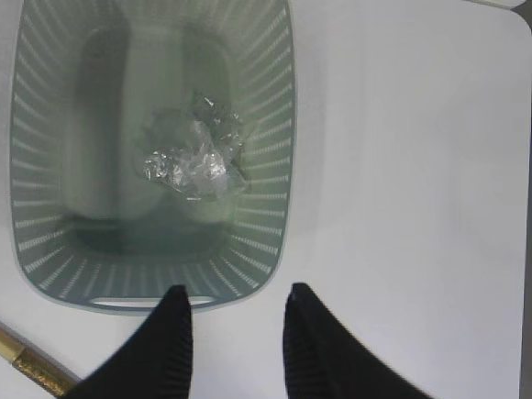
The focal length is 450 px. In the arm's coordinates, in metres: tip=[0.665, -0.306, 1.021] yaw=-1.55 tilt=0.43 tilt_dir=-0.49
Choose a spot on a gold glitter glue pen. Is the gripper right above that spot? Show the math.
Gold glitter glue pen: pixel (25, 360)
Where the gripper would land: (164, 222)
Gap right in the image ≈ -0.096 m
Gap up in the image ≈ -0.089 m
Image right, in the arm's axes = (cos(yaw), sin(yaw)) = (cos(-1.55), sin(-1.55)) = (0.021, -1.000)
Image up, in the arm's axes = (-sin(yaw), cos(yaw)) = (1.000, 0.021)
Move = gap right · image right + gap up · image up = -0.096 · (0.021, -1.000) + (-0.089) · (1.000, 0.021) = (-0.091, 0.094) m
Target = tip + move = (0.665, -0.306) + (-0.091, 0.094) = (0.574, -0.212) m
Distance to move = √((-0.091)² + 0.094²) = 0.131 m
Lined up (within 0.02 m)? 0.131 ≥ 0.02, so no
